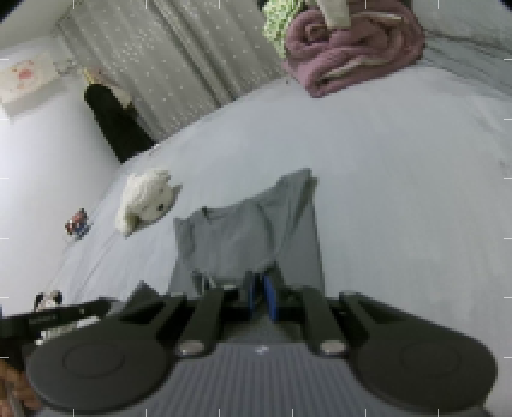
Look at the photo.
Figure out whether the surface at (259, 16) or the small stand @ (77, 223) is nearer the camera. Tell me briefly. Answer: The small stand @ (77, 223) is nearer.
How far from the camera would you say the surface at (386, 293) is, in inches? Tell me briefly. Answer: About 8.4 inches.
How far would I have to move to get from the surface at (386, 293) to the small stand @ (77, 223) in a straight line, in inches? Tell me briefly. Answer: Roughly 54.4 inches.
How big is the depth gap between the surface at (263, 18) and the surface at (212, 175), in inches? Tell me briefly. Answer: 38.3 inches behind.
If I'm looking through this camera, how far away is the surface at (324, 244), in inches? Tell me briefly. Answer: 11.8 inches, roughly.
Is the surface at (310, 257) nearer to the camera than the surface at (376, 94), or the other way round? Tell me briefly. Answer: It's the surface at (310, 257).
